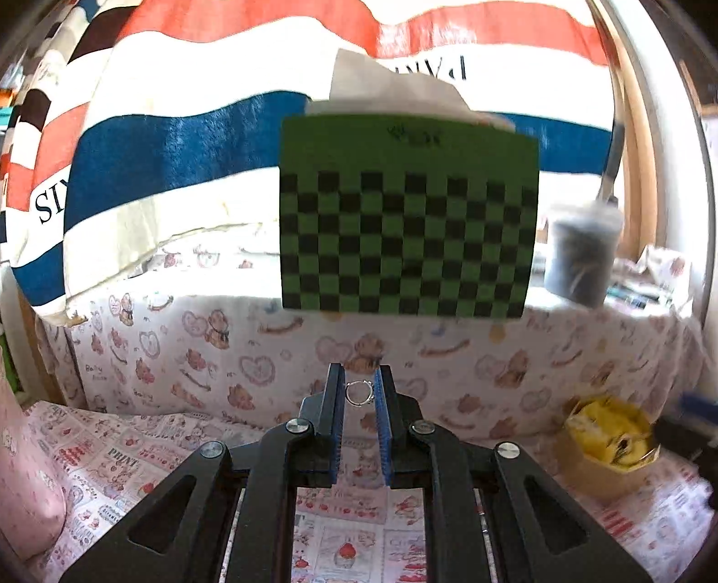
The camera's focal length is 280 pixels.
Operator: Need depth of the green checkered tissue box @ (407, 223) from the camera. Answer in inches. Format: JSON
Robot: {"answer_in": 6.6}
Operator: Is the distance from the camera to the surface at (538, 153) greater than the distance to the surface at (248, 140)? Format: JSON
Robot: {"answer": false}
Operator: How far away does the surface at (259, 373) sit from the point where this was shot, in inches? Format: JSON
Robot: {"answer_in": 9.1}
Operator: How far away does the surface at (218, 82) sit from the point where this was shot, in inches? Format: JSON
Robot: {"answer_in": 6.4}
Operator: Give me the range from the camera to the surface at (303, 377). Answer in inches. Format: JSON
Robot: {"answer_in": 9.0}
